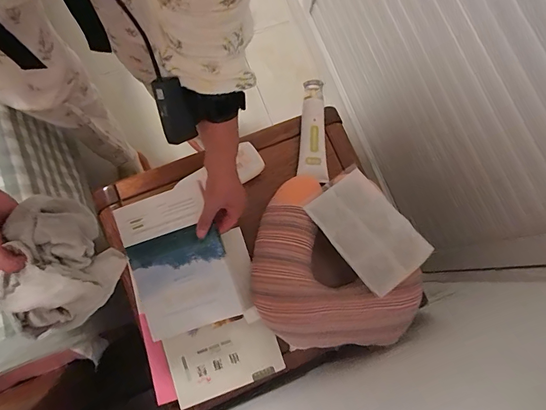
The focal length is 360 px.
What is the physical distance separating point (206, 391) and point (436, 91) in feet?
2.254

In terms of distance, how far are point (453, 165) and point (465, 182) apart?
4.2cm

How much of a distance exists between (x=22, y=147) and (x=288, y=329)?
22.81 inches

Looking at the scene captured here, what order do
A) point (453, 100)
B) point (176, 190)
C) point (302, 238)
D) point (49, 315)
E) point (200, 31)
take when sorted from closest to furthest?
1. point (200, 31)
2. point (49, 315)
3. point (176, 190)
4. point (302, 238)
5. point (453, 100)

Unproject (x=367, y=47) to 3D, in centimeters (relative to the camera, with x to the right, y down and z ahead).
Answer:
(23.4, -39.2, 91.0)

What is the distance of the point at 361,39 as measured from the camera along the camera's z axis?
3.021 ft

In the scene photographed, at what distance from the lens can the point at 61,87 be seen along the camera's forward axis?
2.165ft

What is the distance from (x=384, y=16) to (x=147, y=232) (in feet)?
2.205

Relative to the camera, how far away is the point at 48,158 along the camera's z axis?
77.0cm

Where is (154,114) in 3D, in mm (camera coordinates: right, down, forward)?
(-367, -279, 1130)

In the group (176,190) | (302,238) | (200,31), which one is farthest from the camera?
(302,238)

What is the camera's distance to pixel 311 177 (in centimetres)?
64.9

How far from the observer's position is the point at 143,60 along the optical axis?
2.191 feet

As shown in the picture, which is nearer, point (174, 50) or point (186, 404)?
point (174, 50)

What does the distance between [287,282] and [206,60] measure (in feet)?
1.162

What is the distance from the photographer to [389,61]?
846 mm

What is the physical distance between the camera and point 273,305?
1.867ft

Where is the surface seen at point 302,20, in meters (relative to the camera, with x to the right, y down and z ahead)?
(0.102, -0.628, 1.248)

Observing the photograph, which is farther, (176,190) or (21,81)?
(21,81)

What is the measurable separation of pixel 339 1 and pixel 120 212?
2.559ft

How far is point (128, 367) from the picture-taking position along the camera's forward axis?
668 mm

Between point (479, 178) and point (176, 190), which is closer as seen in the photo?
point (176, 190)

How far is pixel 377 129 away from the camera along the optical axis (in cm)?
101.0
